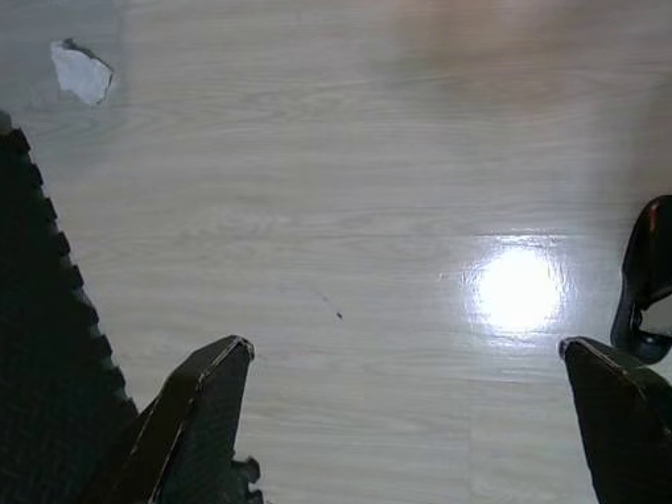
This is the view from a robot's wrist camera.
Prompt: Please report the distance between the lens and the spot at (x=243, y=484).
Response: The distance between the lens and the spot at (x=243, y=484) is 84.1 cm.

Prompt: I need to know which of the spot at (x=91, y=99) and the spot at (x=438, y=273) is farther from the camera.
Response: Between the spot at (x=91, y=99) and the spot at (x=438, y=273), the one lying at greater depth is the spot at (x=91, y=99).

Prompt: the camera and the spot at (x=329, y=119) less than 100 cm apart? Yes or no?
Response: yes

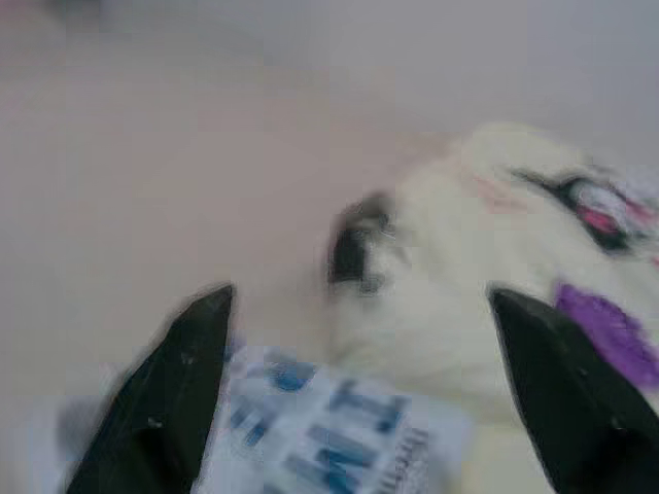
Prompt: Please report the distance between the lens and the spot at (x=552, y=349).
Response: The distance between the lens and the spot at (x=552, y=349) is 8.0 cm.

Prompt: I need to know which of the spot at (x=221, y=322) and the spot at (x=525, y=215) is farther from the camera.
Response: Between the spot at (x=221, y=322) and the spot at (x=525, y=215), the one lying at greater depth is the spot at (x=525, y=215).

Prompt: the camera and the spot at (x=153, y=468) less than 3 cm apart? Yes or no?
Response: no

